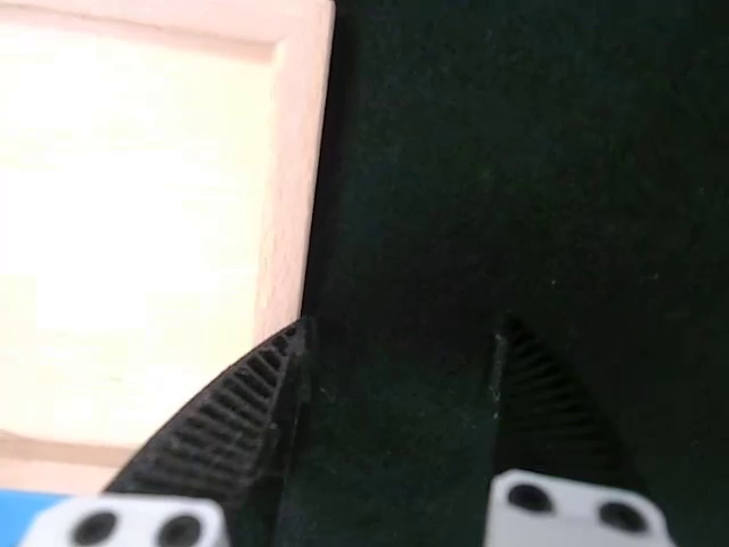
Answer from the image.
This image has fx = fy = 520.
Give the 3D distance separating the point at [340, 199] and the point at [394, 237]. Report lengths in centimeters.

It comes to 1.5cm.

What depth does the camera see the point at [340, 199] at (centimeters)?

Looks like 11.8cm.

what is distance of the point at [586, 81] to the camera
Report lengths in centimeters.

11.1cm, roughly.

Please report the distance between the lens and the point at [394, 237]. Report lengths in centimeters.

The point at [394, 237] sits about 12.1cm away.

